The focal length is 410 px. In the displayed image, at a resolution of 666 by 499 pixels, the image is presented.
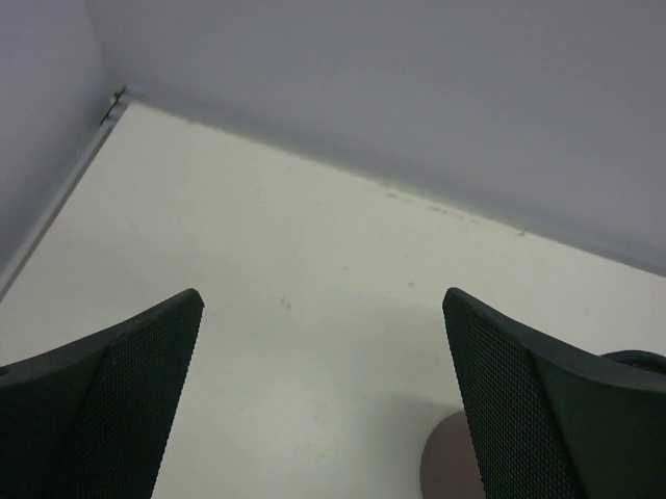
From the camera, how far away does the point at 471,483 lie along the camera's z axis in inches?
14.40

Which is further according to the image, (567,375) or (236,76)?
(236,76)

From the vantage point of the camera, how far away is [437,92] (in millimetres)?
529

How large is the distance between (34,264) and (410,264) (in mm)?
478

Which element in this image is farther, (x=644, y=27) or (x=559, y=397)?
(x=644, y=27)

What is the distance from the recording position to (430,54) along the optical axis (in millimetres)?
488

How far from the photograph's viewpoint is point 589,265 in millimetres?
695

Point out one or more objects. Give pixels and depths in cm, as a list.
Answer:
- bin (446, 471): 41.1 cm

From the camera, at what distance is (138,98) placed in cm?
60.8

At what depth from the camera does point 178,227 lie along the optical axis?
532 millimetres

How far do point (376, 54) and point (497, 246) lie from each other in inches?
13.95

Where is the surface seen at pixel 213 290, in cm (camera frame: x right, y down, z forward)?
(-15.7, 4.7, 50.6)

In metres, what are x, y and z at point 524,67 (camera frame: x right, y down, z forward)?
(0.220, -0.221, 0.478)

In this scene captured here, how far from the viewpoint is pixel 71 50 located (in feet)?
1.68

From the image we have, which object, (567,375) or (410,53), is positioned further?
(410,53)

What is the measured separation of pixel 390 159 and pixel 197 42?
0.32 meters

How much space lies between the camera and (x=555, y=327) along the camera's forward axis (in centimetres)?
61.6

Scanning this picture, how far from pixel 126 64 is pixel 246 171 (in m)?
0.23
